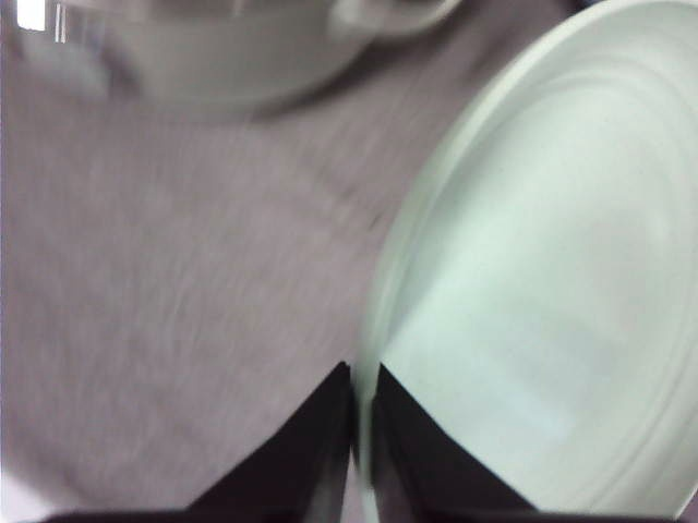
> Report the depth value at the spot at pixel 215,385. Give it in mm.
294
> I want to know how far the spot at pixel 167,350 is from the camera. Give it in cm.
28.9
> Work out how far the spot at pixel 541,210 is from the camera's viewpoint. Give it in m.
0.142
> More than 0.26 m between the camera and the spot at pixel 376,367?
No.
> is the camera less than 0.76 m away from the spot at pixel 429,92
Yes.
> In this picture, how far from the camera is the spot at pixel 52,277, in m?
0.284
